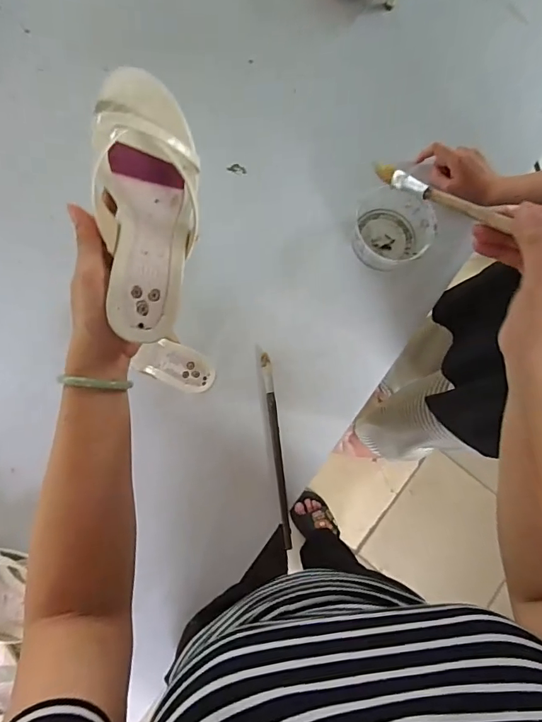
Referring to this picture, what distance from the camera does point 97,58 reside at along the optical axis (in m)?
0.75

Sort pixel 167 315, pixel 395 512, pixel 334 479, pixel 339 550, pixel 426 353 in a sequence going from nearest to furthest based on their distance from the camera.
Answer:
pixel 167 315
pixel 426 353
pixel 339 550
pixel 334 479
pixel 395 512

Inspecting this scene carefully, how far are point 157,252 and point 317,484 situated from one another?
1.16m

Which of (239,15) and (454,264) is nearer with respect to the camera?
(454,264)

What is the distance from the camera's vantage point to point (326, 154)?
0.76 m

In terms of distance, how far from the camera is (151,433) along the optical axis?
0.63 metres

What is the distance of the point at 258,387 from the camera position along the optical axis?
657 millimetres

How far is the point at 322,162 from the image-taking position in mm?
754

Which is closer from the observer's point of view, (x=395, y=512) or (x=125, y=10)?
(x=125, y=10)

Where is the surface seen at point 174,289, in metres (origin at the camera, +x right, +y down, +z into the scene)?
(-0.079, -0.058, 0.374)

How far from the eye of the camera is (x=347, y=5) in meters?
0.77

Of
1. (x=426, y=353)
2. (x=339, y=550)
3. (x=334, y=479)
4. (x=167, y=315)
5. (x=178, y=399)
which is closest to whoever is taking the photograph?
(x=167, y=315)

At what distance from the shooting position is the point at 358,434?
126.8cm

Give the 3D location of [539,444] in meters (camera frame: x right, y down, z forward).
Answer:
(0.199, 0.062, 0.339)

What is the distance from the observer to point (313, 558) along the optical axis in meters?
1.17

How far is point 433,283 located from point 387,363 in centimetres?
14.0

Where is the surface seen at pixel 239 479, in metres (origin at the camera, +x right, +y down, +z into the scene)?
(-0.044, 0.168, 0.648)

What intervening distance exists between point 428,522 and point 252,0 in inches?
58.32

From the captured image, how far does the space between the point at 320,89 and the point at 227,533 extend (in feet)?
2.33

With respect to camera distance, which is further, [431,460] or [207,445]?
[431,460]

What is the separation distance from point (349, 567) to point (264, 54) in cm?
111.8

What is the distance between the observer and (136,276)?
36.9 centimetres

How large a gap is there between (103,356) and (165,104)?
225 mm
